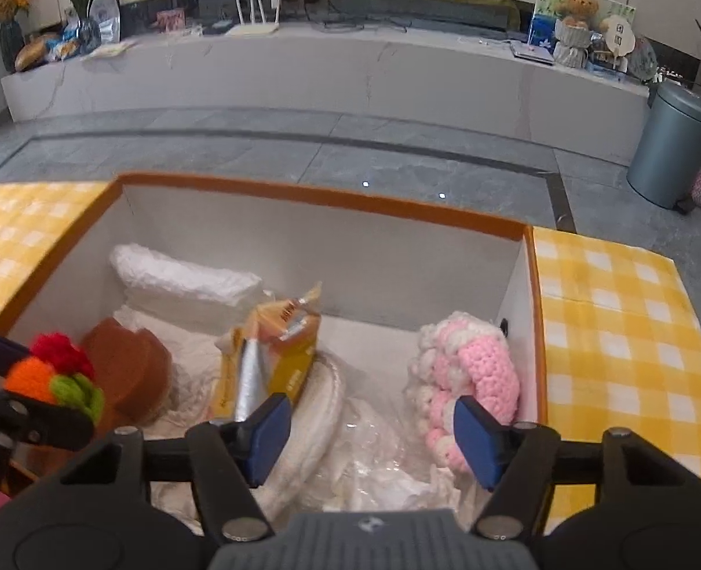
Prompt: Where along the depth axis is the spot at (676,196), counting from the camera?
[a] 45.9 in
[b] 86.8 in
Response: [a] 45.9 in

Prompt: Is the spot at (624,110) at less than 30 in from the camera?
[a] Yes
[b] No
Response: [b] No

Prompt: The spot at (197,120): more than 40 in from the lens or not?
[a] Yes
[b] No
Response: [a] Yes

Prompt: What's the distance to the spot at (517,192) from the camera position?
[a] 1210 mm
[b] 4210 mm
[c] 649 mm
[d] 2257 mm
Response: [a] 1210 mm

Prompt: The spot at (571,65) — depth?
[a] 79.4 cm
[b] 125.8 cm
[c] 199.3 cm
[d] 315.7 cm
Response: [b] 125.8 cm

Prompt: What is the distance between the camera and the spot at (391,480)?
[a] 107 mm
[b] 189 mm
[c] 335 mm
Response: [b] 189 mm

